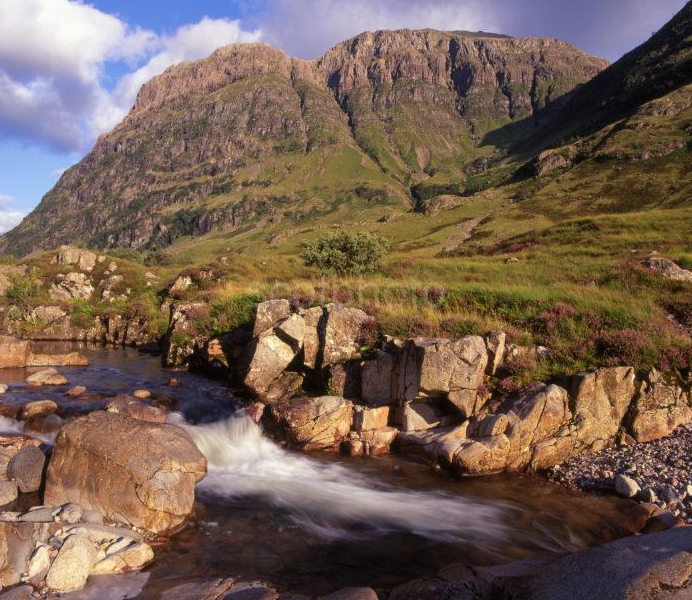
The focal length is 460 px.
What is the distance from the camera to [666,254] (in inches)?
1052

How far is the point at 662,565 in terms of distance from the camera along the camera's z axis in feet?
19.4

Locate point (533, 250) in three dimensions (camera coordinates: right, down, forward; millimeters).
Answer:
(16162, -4265, 39582)

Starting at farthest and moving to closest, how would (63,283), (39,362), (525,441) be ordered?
(63,283) → (39,362) → (525,441)

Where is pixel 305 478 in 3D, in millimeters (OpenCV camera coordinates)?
(-1147, 5068, 13118)

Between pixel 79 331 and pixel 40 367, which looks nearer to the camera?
pixel 40 367

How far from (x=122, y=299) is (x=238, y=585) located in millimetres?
42112

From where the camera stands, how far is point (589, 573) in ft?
20.8

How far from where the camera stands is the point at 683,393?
46.3 feet

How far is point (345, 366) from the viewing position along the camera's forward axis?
17.2m

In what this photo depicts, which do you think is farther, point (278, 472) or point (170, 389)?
point (170, 389)

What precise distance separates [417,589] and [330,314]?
39.7 feet

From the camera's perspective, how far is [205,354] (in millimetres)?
23668

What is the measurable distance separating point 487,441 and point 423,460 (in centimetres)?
201

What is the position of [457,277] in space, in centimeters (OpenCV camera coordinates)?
(727, -147, 2996)

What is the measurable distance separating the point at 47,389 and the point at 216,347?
7.31 meters

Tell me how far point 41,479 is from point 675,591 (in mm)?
12354

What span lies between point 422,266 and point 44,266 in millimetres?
37664

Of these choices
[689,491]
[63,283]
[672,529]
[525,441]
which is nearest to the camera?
[672,529]

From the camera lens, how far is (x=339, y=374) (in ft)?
55.4

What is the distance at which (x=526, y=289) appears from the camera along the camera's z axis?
2006cm

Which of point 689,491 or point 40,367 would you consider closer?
point 689,491

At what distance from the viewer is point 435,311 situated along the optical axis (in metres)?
19.5
